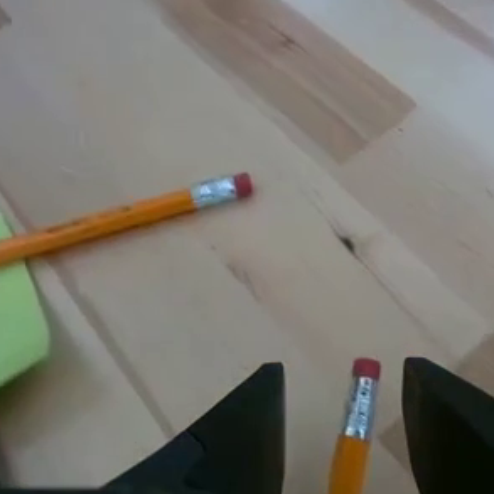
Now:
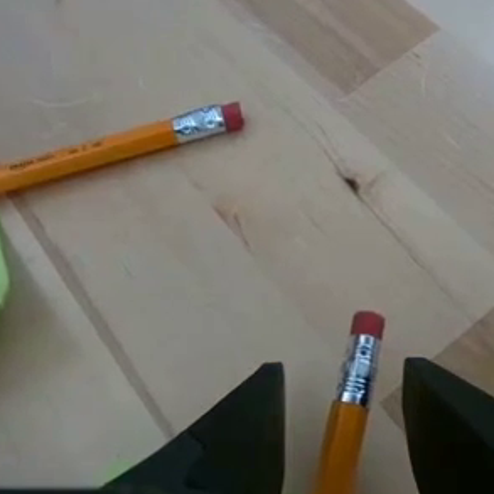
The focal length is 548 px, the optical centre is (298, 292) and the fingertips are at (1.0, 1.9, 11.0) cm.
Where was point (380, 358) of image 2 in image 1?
[378, 398]
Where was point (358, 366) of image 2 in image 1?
[359, 405]
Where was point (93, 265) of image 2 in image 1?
[122, 318]
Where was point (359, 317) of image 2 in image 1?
[359, 363]
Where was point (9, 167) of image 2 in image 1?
[45, 231]
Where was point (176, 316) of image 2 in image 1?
[196, 362]
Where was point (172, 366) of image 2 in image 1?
[194, 407]
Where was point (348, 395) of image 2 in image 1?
[351, 429]
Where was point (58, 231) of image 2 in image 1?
[89, 288]
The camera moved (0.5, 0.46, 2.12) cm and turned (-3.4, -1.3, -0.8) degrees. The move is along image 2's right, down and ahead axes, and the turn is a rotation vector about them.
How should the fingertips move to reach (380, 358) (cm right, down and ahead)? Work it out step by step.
Match in image 1: (378, 398)
Lens distortion: small
Without the rotation = (378, 398) rotated by (3.4, 1.3, 0.8) degrees = (389, 366)
Disparity in x = 389 - 380 = 9 px, too small to triangulate
Depth ~ 13.0 cm
Right of the camera = (x - centre x) * depth / focal length = (380 - 298) * 13.0 / 548 = 1.9 cm
Down from the camera = (y - centre y) * depth / focal length = (358 - 292) * 13.0 / 548 = 1.6 cm
From the fingertips = (right, down, depth) - fingertips = (1.9, 1.6, 13.0) - (1.0, 1.9, 11.0) = (0.9, -0.3, 2.0) cm
Would closing now pinch that exact spot? no
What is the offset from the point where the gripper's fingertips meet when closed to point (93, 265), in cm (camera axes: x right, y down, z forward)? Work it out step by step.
Match in image 1: (122, 318)
Lens distortion: small
Without the rotation = (122, 318) rotated by (3.4, 1.3, 0.8) degrees = (136, 283)
Disparity in x = 136 - 93 = 43 px
Pixels from centre = 136 - 298 = -162 px
Depth = (focal length * move right - pixels from centre * move ahead) / disparity = (548 * 0.5 - (-162) * 2.12) / 43 = (274 - (-343.44)) / 43 = 617.44 / 43 = 14.4 cm
Right of the camera = (x - centre x) * depth / focal length = (93 - 298) * 14.4 / 548 = -5.4 cm
Down from the camera = (y - centre y) * depth / focal length = (265 - 292) * 14.4 / 548 = -0.7 cm
From the fingertips = (right, down, depth) - fingertips = (-5.4, -0.7, 14.4) - (1.0, 1.9, 11.0) = (-6.4, -2.6, 3.4) cm
Would closing now pinch that exact spot? no
